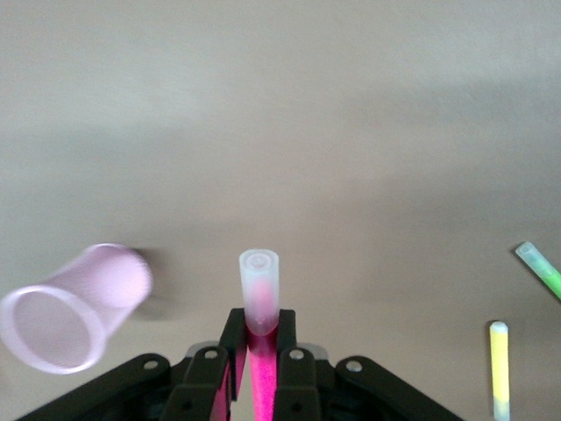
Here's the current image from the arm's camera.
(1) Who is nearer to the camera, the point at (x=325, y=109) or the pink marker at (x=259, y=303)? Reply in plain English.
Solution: The pink marker at (x=259, y=303) is nearer.
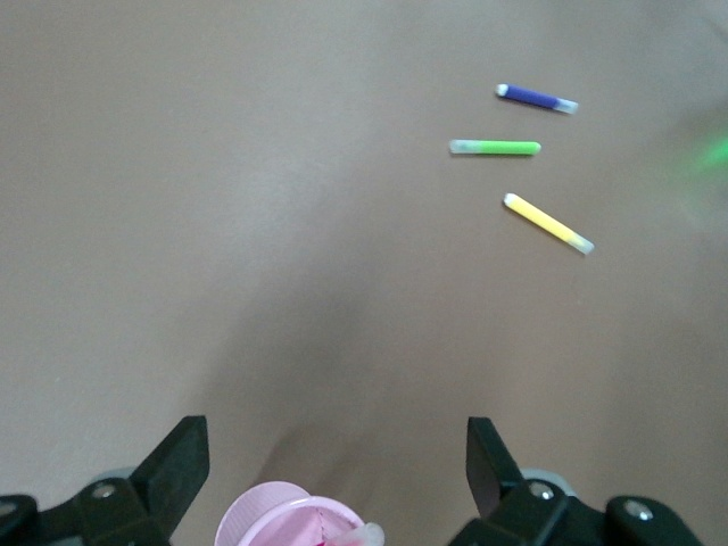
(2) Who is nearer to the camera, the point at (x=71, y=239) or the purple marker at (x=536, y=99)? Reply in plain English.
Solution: The point at (x=71, y=239) is nearer.
